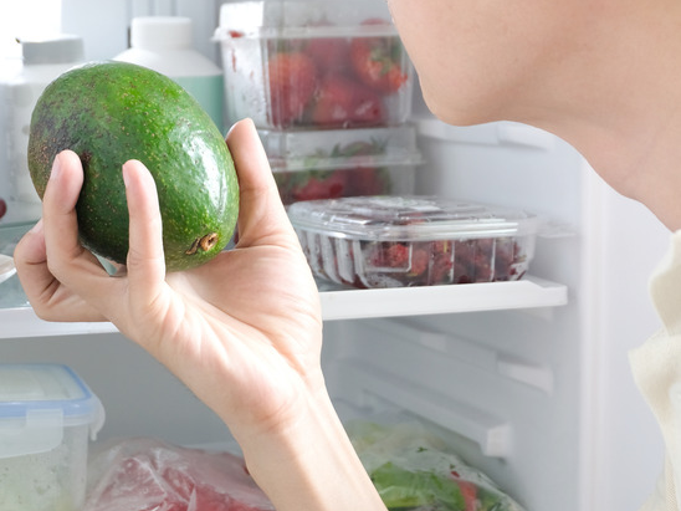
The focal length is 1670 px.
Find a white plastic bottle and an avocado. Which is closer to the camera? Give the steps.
White plastic bottle: at (24, 103), depth ≈ 118.6 cm
Avocado: at (150, 138), depth ≈ 79.5 cm
Depths: 79.5 < 118.6
Closer to the camera: avocado
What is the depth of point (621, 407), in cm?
102.2
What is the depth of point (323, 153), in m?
1.160
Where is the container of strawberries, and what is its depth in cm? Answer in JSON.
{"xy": [414, 240], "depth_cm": 102.3}
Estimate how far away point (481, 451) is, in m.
1.152
